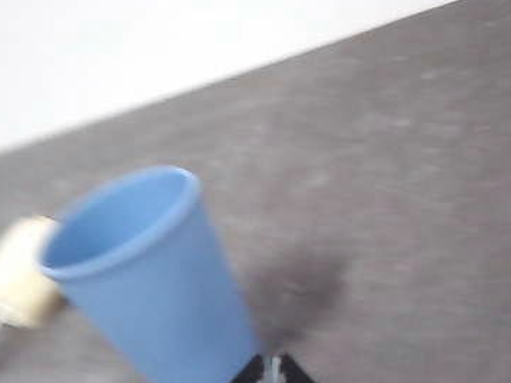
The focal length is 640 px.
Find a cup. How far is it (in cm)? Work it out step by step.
Position in the image: (135, 256)
Endpoints: (106, 338), (213, 235)
Apparent size = sqrt((213 - 106)^2 + (338 - 235)^2) = 149 px
Actual size ≈ 6.8 cm
Depth = focal length * actual size / apparent size = 640 * 6.8 / 149 = 29.2 cm
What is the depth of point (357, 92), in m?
0.59
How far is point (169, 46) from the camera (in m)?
0.80
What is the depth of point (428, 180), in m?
0.42
